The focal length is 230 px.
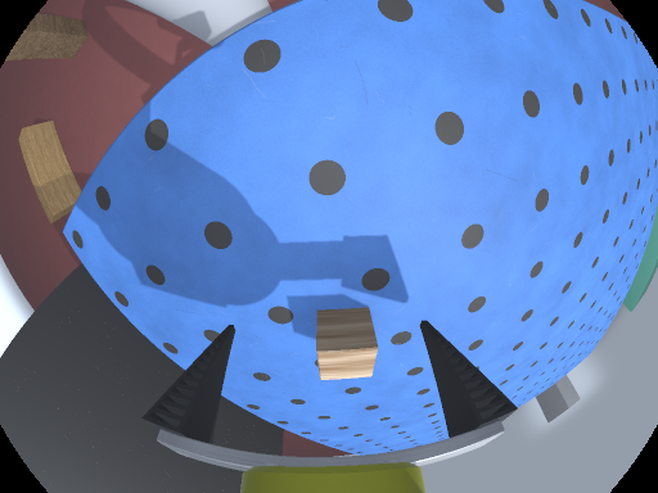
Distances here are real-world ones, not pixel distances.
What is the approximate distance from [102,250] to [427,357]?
0.254 metres

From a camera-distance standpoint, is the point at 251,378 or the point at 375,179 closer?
the point at 375,179

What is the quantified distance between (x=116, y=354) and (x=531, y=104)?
0.667 metres

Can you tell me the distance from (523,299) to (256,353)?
212 millimetres

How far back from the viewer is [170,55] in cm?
48.8

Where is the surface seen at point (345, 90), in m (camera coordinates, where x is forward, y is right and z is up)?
(0.075, 0.006, 0.059)

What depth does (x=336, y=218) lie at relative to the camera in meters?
0.101

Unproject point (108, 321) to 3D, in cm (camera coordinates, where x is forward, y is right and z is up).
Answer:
(31.9, -47.1, -16.1)

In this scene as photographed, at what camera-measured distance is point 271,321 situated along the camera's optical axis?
0.433 feet

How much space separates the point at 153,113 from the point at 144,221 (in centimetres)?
5.6

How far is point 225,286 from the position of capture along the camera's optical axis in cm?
11.8

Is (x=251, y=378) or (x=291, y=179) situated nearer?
(x=291, y=179)

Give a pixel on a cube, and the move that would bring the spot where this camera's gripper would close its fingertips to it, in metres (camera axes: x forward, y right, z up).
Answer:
(345, 343), offset (-0.010, 0.008, -0.003)

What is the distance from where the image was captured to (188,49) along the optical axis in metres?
0.490

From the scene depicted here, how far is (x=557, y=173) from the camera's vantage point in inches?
3.48

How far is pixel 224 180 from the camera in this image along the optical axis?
90 millimetres

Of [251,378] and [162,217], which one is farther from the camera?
[251,378]

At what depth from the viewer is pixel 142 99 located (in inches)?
21.71
